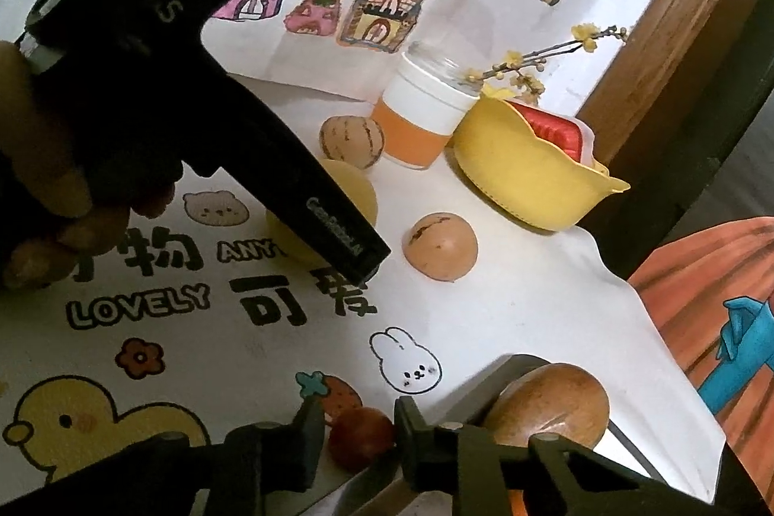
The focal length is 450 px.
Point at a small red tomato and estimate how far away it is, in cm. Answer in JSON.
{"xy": [361, 432], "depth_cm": 15.4}
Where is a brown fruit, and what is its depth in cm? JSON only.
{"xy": [559, 397], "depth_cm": 17.9}
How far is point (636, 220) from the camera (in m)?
0.660
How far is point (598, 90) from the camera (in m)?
0.481
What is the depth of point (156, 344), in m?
0.161
